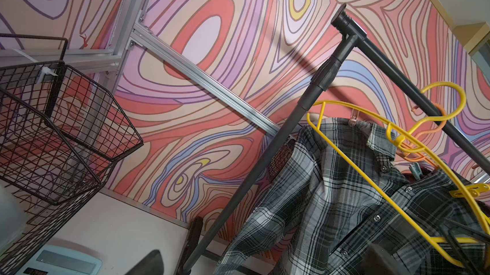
If a printed copy of the photo were rotated by 180 degrees twice, where would the white clothespin located at [45, 71] be, left or right?
Answer: left
Would pulling the white clothespin located at [45, 71] to the right bring it closer to the centre of the photo?
Answer: yes
